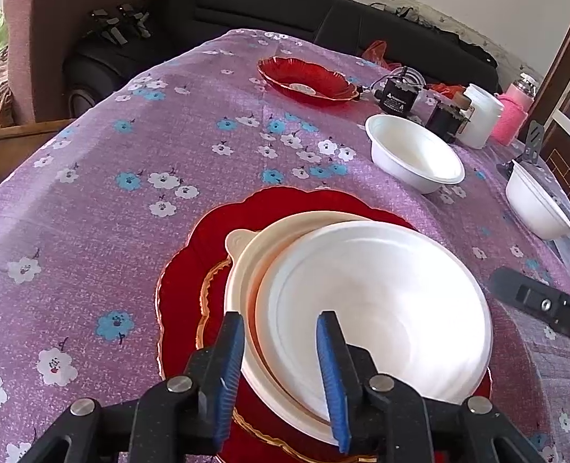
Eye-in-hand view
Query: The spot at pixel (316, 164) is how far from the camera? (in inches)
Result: It's 13.6 inches away.
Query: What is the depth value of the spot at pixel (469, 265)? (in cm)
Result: 29.9 centimeters or so.
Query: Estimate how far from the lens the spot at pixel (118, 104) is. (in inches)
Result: The spot at pixel (118, 104) sits about 12.6 inches away.
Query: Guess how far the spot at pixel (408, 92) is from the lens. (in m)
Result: I'd say 0.495 meters.
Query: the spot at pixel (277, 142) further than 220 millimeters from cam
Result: Yes.
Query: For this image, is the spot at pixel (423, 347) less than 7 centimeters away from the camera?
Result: No.
